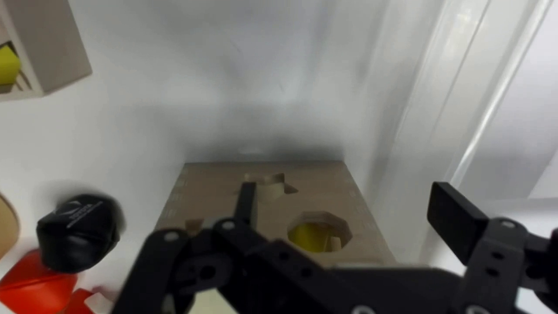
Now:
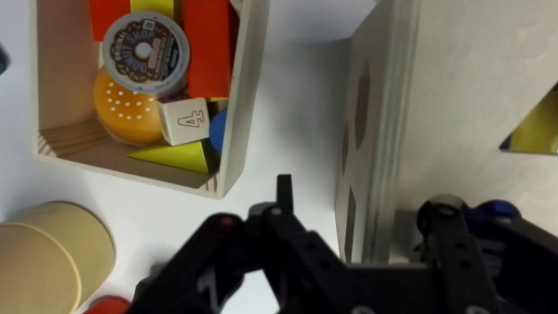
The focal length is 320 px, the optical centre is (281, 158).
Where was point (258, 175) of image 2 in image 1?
[110, 66]
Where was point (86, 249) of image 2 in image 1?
out of view
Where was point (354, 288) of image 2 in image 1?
on the gripper
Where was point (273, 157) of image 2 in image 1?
[115, 38]
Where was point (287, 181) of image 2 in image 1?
on the gripper
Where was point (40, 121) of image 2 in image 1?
out of view
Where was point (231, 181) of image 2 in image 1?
[58, 71]
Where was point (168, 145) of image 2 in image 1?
out of view
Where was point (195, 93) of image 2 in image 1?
out of view
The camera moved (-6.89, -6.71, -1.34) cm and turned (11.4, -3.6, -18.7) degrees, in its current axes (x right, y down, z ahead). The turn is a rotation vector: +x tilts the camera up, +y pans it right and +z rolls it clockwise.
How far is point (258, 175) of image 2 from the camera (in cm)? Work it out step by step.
Match in image 1: (110, 66)
Lens distortion: small
Without the rotation = (110, 66) rotated by (-11.4, 3.6, 18.7) degrees = (168, 90)
Shift in x = 168 − 258 = -90 px
Pixels from centre = 168 − 281 = -113 px
Depth = (focal length × move right − pixels from centre × move ahead) / shift = (320 × (-6.89) − (-113) × (-1.34)) / (-90) = (-2204.8 − 151.42) / (-90) = -2356.22 / (-90) = 26.2 cm
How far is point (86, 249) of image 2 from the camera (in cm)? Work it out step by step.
Match in image 1: out of view, so can't triangulate
Depth by eye ≈ 26.5 cm
